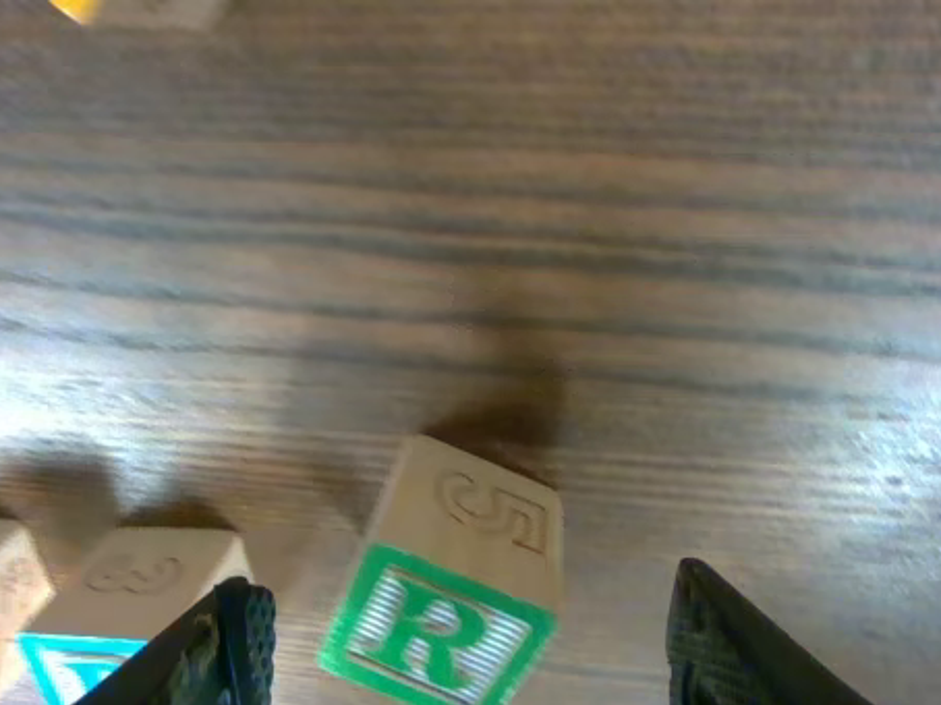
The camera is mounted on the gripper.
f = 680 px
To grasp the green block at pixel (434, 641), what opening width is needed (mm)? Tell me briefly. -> Approximately 30 millimetres.
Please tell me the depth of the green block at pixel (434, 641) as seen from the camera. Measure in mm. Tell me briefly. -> Approximately 104 millimetres.
